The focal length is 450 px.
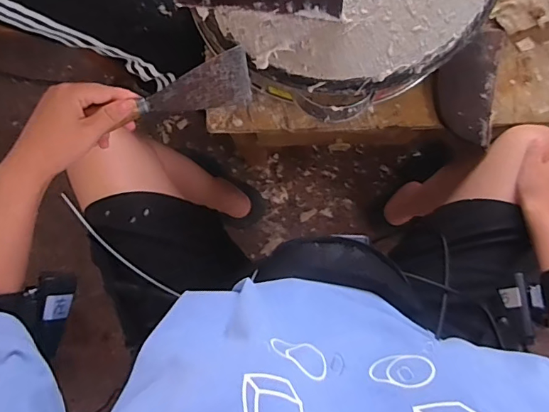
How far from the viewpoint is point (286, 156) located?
115.1 centimetres

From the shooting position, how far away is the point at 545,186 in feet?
1.791

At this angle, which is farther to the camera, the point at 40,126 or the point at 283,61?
the point at 283,61

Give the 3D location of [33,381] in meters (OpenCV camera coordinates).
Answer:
(-0.166, 0.119, 0.333)

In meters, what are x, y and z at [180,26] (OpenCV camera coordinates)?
(-0.130, -0.250, 0.608)

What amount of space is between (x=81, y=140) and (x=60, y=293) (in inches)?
5.42

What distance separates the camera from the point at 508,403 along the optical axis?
25.9 centimetres

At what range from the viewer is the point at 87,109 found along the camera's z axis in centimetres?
42.8

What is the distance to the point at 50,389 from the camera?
34.9cm

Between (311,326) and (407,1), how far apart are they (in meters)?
0.364

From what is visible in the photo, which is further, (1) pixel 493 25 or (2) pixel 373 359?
(1) pixel 493 25

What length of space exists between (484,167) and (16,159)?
0.582 m

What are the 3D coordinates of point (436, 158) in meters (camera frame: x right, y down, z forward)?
(0.400, -0.123, 1.107)

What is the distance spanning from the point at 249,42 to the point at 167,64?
212 millimetres

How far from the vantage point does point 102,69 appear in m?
1.164

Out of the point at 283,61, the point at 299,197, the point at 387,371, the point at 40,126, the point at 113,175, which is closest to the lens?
the point at 387,371

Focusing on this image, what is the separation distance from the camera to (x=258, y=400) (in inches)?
9.52

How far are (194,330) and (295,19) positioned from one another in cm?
33.0

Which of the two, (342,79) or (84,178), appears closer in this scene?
(342,79)

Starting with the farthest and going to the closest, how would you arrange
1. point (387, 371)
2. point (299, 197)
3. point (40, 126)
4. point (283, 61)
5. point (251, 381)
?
point (299, 197) > point (283, 61) > point (40, 126) > point (387, 371) > point (251, 381)

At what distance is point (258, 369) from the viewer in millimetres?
259

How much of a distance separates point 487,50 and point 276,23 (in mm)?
346

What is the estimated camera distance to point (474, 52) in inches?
24.52
